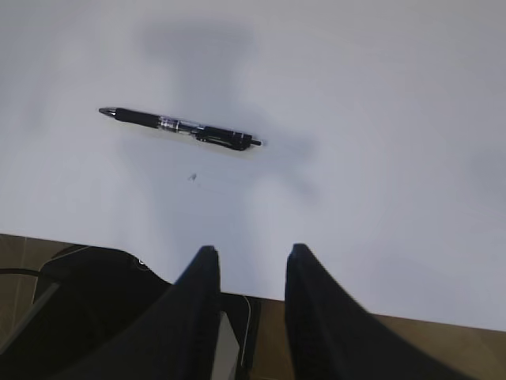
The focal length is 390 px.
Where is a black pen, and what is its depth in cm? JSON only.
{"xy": [229, 138], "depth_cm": 34.2}
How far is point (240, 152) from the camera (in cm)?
34.9
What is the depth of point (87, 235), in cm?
34.6
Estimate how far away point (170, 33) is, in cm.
35.9
